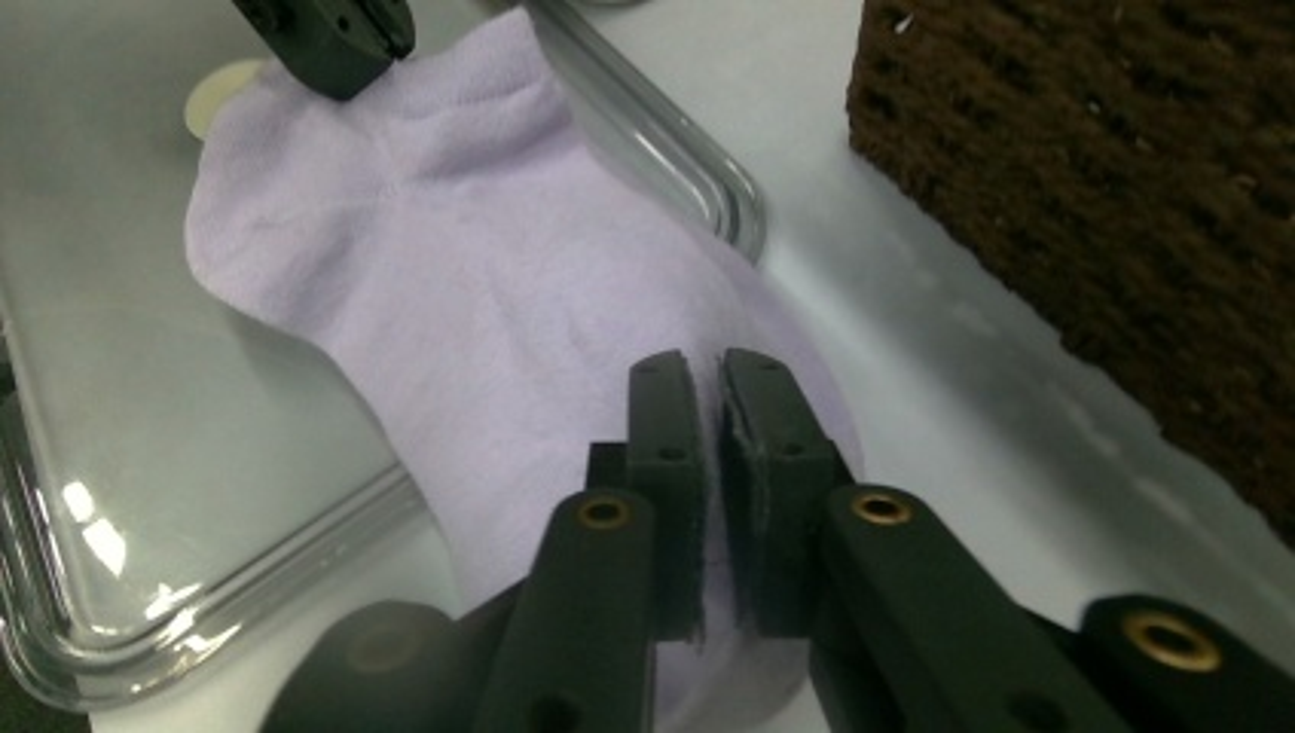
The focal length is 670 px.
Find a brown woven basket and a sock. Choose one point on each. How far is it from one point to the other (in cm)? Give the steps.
Brown woven basket: pixel (1076, 123), depth ≈ 12.5 cm
Sock: pixel (416, 227), depth ≈ 13.3 cm
Difference in the image plane ≈ 12.9 cm
Depth difference = 13.3 - 12.5 = 0.8 cm
Total distance = sqrt(difference in the image plane^2 + depth difference^2) = sqrt(12.9^2 + 0.8^2) = 12.9 cm
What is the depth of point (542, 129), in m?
0.132
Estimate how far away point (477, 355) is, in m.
0.112
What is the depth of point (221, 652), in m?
0.141
